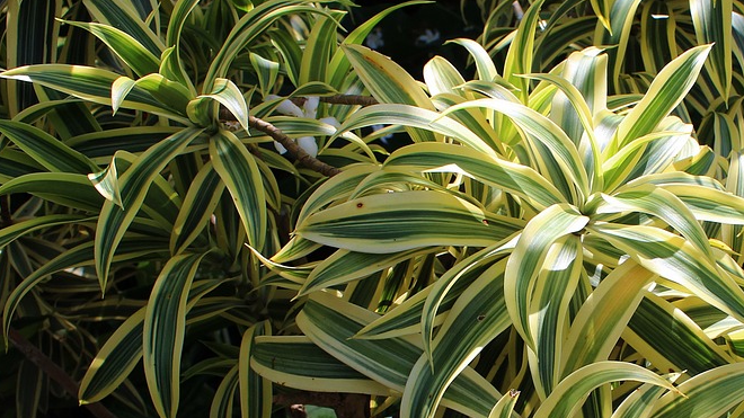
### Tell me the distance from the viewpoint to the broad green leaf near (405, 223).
The camera is 875 mm from the broad green leaf near (405, 223).

